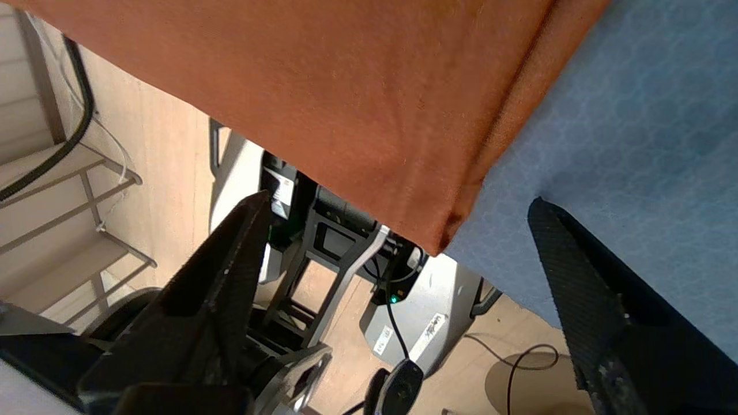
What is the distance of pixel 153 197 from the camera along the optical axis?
1.250m

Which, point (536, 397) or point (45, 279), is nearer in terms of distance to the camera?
point (536, 397)

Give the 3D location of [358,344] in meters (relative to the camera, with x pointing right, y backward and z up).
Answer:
(-0.043, -1.218, -0.445)

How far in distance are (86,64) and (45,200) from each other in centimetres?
51.8

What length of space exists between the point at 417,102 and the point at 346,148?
0.037 meters

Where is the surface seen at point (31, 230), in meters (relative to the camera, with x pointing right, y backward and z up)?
(-1.169, -1.256, -0.072)

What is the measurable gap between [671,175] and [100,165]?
1568 mm

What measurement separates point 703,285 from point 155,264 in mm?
1724

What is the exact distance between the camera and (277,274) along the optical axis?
31.77 inches

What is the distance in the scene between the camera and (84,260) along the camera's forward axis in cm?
149.7

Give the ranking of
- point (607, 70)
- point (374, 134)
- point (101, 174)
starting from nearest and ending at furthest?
point (607, 70), point (374, 134), point (101, 174)

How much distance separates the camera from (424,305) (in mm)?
651

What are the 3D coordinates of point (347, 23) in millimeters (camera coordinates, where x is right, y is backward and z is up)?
(-7, -113, 57)

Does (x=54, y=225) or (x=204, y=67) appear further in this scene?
(x=54, y=225)

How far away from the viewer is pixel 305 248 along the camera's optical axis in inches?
25.67

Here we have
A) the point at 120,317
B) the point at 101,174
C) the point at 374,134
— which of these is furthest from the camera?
the point at 101,174

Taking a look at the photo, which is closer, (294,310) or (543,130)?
(543,130)

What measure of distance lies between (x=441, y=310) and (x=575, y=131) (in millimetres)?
562

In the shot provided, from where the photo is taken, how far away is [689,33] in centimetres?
8.5

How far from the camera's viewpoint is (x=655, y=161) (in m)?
0.104

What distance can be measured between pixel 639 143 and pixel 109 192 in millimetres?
1575

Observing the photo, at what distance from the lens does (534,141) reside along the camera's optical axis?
11.4 cm

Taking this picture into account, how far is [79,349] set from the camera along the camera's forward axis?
0.272 meters
